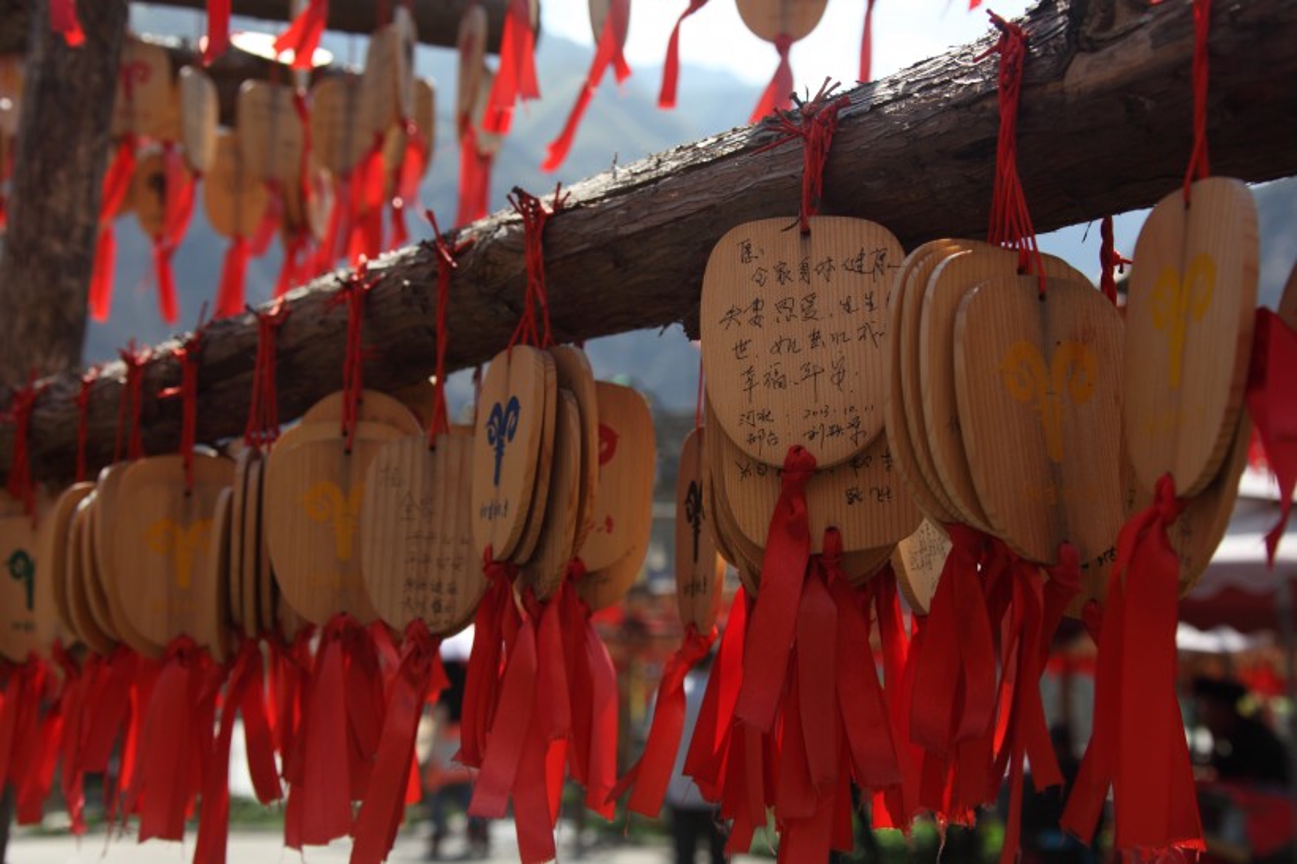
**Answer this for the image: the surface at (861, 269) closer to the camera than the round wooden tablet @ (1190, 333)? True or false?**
False

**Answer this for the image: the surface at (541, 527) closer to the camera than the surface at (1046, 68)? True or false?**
False

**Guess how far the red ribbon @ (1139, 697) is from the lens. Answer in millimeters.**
742 mm

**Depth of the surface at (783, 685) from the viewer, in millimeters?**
852 mm

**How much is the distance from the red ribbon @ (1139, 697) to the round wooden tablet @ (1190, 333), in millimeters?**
142 mm

